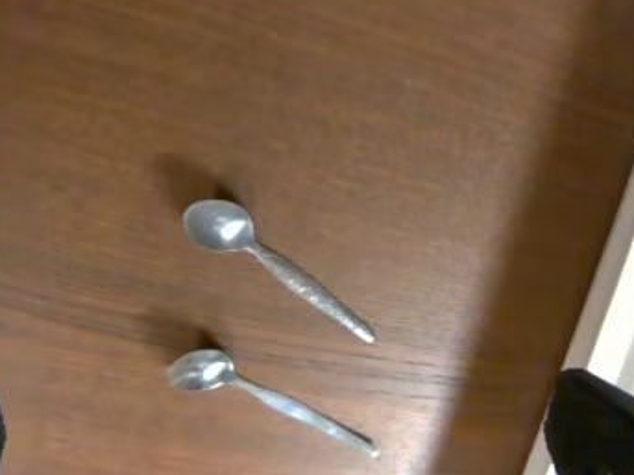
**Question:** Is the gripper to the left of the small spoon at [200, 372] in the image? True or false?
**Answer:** False

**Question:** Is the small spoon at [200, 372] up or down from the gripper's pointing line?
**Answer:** Down

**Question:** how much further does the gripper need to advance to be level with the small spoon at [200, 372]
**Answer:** 17.2 centimetres

